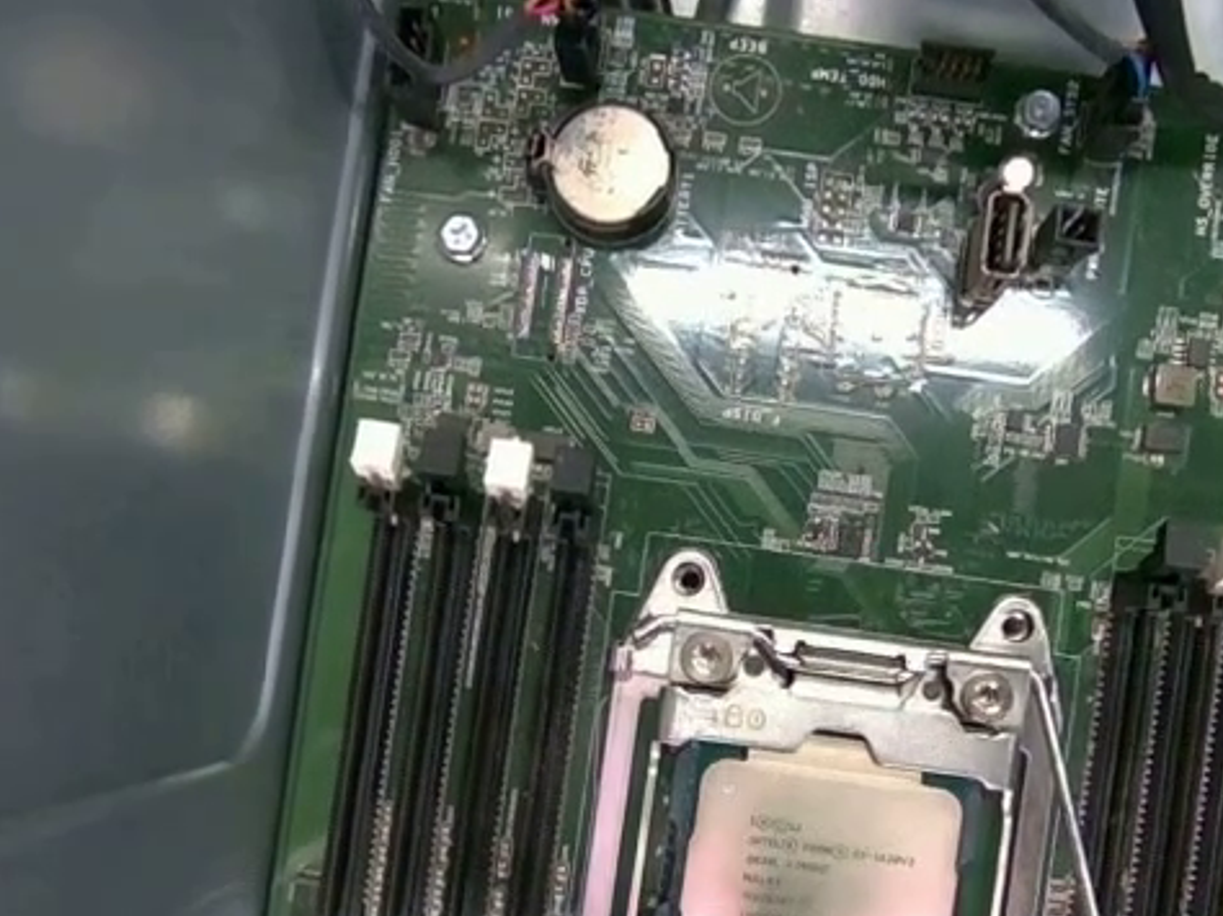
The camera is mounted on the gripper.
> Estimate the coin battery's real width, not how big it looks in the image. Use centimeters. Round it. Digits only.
2
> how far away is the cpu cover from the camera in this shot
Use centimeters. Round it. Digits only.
17
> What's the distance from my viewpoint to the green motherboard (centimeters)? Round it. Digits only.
17
